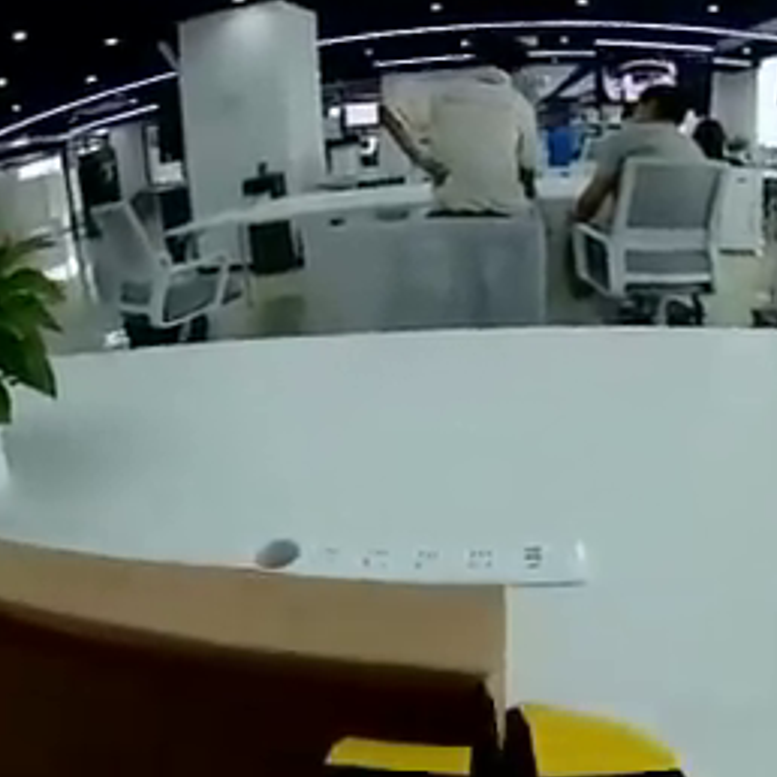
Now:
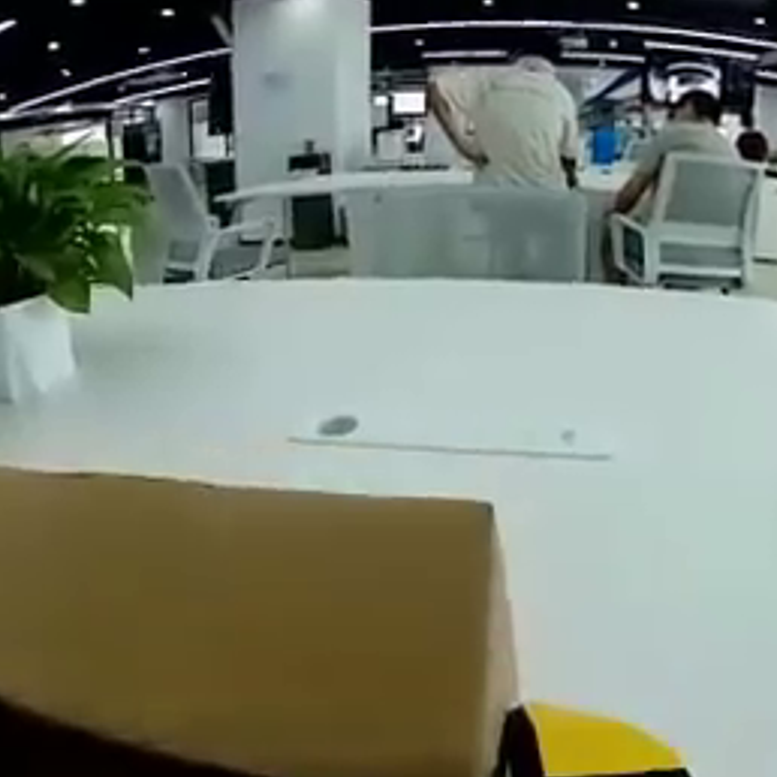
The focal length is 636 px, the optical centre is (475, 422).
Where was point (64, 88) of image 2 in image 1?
[17, 122]
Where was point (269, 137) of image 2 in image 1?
[222, 161]
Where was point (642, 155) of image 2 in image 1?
[601, 155]
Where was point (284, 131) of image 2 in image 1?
[237, 153]
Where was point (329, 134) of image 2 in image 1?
[282, 153]
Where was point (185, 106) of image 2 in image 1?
[139, 131]
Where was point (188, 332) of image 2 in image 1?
[126, 421]
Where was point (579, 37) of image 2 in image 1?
[530, 36]
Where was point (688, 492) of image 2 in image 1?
[672, 618]
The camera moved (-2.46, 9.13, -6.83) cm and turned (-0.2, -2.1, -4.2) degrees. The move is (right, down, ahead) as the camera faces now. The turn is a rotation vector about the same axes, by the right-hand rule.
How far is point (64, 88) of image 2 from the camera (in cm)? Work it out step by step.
Same point in image 1: (17, 122)
Lens distortion: too large to triangulate
Depth ≈ 470.5 cm
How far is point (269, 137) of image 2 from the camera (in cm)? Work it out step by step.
Same point in image 1: (222, 161)
Lens distortion: too large to triangulate
Depth ≈ 468.2 cm
